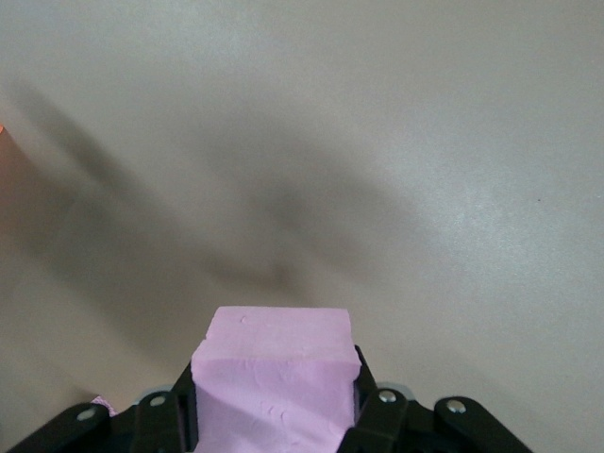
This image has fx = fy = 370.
Measured from the camera, the pink cube near (275,382) is 0.126m away.
From the viewpoint of this photo, point (259,262) is 0.333m away.
The camera's distance to point (189,243) comes out to 0.346m.
Along the camera's viewing axis, point (248,262) is 0.335m out.
